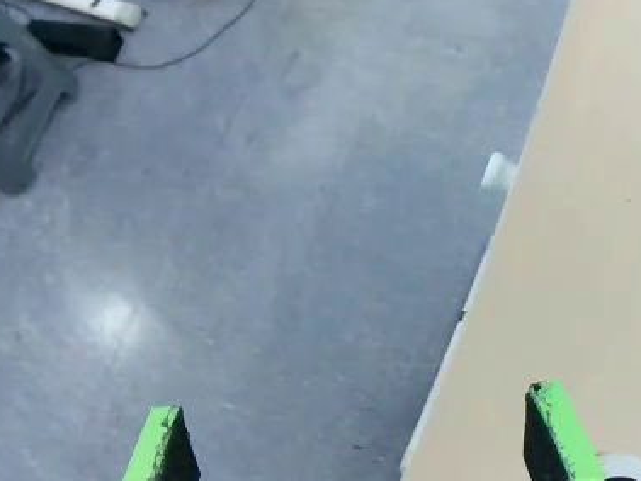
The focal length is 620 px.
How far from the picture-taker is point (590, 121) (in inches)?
15.26

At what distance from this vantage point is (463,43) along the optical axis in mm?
1429

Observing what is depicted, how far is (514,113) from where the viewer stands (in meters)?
1.360

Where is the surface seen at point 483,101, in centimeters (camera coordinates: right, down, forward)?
(37.6, -32.7, 137.7)

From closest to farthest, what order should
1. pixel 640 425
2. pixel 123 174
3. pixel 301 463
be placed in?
pixel 640 425 < pixel 301 463 < pixel 123 174

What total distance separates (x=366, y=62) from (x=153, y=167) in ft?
1.851

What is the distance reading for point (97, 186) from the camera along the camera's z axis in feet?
4.701

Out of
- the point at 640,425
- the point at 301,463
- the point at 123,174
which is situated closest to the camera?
the point at 640,425

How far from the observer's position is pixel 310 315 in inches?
50.51

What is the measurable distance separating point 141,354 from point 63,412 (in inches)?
9.49

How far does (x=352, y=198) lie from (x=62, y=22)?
0.943 metres

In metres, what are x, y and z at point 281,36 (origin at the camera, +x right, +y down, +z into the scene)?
(-0.104, -0.508, 1.486)

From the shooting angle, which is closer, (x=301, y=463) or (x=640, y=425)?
(x=640, y=425)

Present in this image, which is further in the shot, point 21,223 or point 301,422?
point 21,223

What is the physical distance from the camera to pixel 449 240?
1292 mm

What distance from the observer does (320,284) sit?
4.255 ft

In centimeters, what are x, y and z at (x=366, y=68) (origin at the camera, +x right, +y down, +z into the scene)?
(10.5, -41.0, 143.3)

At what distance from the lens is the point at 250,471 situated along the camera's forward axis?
1207 mm

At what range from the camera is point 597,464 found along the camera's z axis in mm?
101

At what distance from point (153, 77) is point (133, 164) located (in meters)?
0.239

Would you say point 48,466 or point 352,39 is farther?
point 352,39

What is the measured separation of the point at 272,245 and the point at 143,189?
0.349m

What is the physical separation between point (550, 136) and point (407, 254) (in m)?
0.913
